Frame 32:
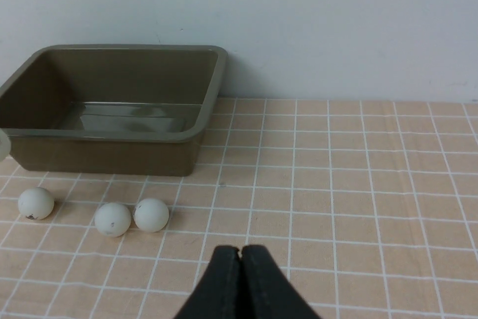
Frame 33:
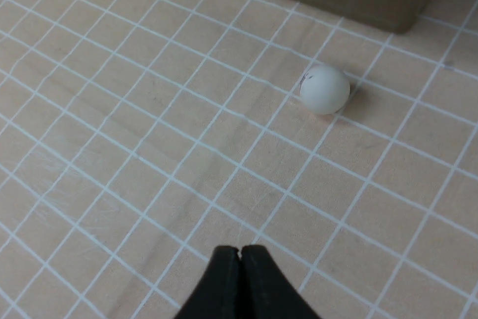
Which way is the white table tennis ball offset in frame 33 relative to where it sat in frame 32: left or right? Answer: right
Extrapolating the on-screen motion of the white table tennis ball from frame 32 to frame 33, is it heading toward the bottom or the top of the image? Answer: the top
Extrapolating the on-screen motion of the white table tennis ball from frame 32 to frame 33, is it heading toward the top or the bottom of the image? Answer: the top
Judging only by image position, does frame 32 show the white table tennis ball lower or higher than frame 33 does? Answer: lower
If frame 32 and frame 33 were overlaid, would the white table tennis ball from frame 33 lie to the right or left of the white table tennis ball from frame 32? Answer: right
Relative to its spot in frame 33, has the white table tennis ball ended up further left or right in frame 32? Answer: left
